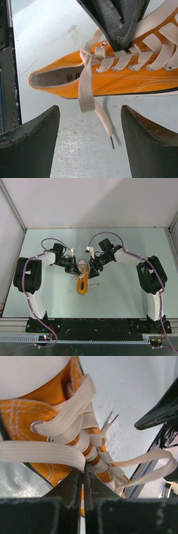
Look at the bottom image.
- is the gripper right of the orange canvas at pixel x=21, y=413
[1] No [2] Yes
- 2
